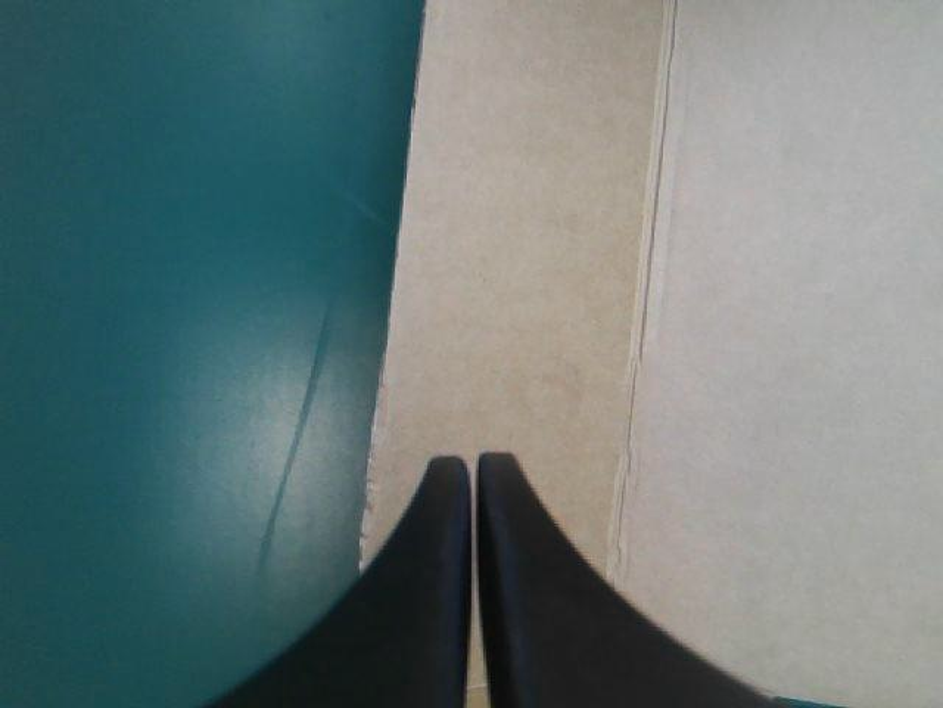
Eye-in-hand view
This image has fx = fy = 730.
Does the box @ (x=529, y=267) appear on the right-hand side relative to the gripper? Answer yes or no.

yes

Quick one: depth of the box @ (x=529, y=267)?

10.3 in

